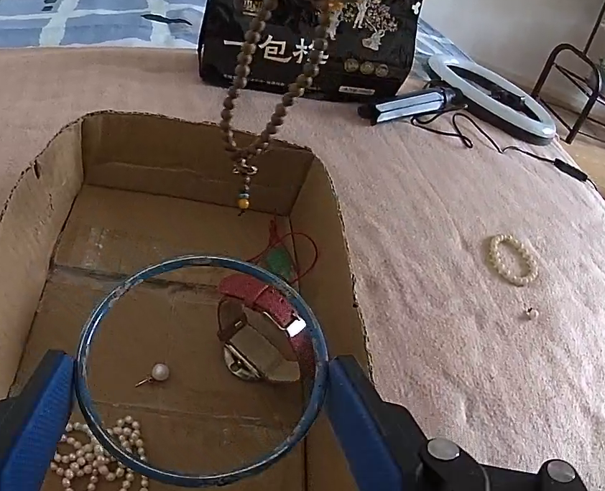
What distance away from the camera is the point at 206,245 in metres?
0.285

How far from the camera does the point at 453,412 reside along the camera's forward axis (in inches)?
10.32

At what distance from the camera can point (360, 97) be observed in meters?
0.503

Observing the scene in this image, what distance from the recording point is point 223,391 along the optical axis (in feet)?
0.726

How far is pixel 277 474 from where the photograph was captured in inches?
7.85

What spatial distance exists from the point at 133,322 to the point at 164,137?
12.5cm

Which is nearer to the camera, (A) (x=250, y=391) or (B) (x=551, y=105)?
(A) (x=250, y=391)

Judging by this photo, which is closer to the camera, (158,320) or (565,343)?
(158,320)

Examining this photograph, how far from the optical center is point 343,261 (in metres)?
0.237

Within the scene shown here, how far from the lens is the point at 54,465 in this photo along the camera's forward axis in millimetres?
159

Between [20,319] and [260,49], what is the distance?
0.347 m

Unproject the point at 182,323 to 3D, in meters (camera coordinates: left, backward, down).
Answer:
(0.066, -0.241, 0.044)

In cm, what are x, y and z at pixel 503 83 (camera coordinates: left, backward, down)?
(-40.6, -76.1, -30.3)

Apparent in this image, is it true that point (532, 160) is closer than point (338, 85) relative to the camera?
No

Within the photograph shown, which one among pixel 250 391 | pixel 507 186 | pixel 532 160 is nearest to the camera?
pixel 250 391

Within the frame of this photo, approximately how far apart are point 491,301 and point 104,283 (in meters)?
0.297

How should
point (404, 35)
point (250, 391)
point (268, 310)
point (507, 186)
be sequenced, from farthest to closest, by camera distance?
1. point (507, 186)
2. point (404, 35)
3. point (250, 391)
4. point (268, 310)

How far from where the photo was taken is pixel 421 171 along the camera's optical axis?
1.474 feet

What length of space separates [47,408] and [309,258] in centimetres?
20.9

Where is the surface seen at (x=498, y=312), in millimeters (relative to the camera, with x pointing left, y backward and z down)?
(-165, -339, 53)

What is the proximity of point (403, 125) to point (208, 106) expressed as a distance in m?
0.232

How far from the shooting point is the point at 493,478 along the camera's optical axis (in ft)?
0.252

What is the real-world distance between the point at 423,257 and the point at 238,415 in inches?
8.12
